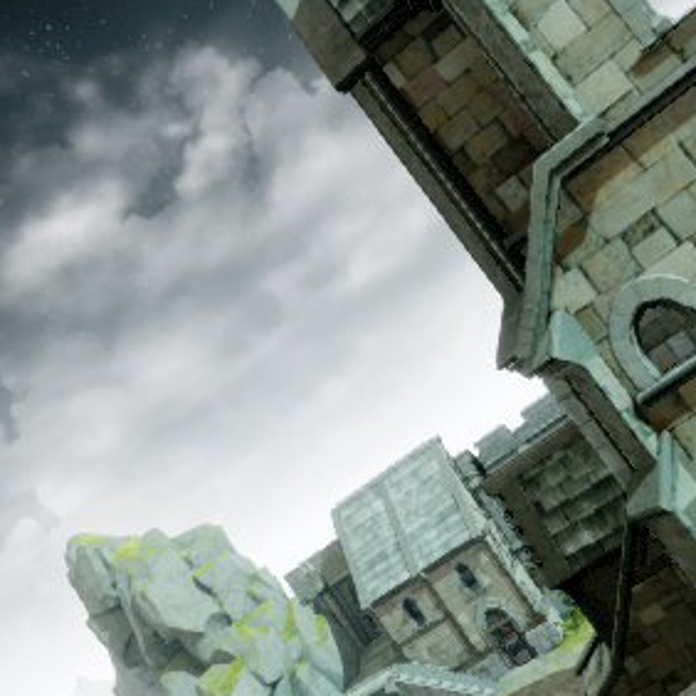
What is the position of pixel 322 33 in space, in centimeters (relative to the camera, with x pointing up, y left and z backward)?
(524, 43, -1356)

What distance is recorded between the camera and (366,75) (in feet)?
42.8

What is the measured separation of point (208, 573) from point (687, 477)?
1826 inches

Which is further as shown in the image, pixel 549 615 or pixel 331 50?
pixel 549 615

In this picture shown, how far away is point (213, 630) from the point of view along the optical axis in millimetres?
50918

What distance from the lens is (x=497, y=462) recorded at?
48948 millimetres

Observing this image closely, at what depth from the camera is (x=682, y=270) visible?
960 centimetres

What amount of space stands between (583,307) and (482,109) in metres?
4.32

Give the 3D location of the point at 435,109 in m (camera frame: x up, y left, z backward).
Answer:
(3.78, -1.41, -12.90)

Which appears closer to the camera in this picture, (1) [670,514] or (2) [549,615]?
(1) [670,514]

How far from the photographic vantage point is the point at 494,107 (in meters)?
12.6

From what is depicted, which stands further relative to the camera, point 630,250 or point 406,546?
point 406,546

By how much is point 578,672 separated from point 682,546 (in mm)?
16140

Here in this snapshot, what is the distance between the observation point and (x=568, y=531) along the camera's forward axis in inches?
812

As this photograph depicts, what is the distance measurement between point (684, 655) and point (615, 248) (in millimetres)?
13558

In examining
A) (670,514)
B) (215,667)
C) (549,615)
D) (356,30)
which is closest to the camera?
(670,514)

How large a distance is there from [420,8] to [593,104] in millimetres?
4234

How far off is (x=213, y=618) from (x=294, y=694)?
744 cm

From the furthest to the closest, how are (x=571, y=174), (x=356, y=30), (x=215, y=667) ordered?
(x=215, y=667)
(x=356, y=30)
(x=571, y=174)

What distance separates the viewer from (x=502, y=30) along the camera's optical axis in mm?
10012

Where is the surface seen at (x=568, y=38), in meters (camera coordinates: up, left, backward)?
(3.79, -2.73, -9.98)

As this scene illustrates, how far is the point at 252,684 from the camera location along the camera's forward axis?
46.5 m

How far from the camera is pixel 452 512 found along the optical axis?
46.3 metres
